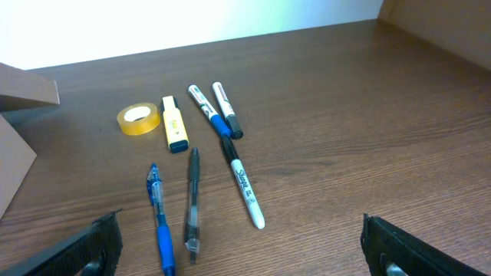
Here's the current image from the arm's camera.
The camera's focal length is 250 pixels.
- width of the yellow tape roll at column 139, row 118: 5cm
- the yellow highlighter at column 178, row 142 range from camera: 32cm
